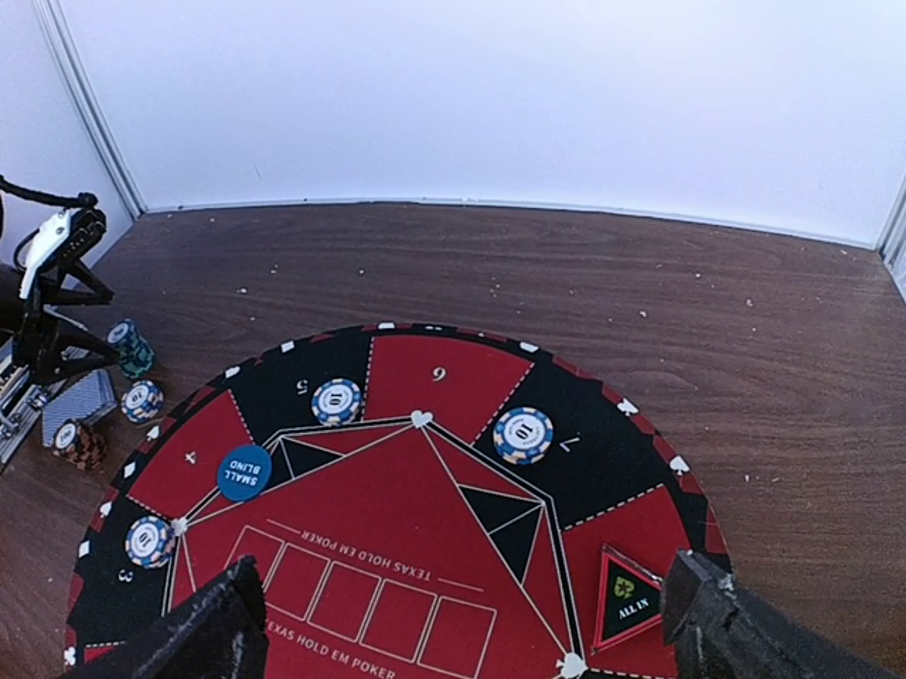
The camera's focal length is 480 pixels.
Input: What's the camera depth reading for the blue-and-white poker chip at (524, 432)? Reply in plain English.
Output: 32.5 centimetres from the camera.
Input: How much jaw opening does the blue-and-white poker chip at (524, 432) require? Reply in plain English.
Output: 3.9 centimetres
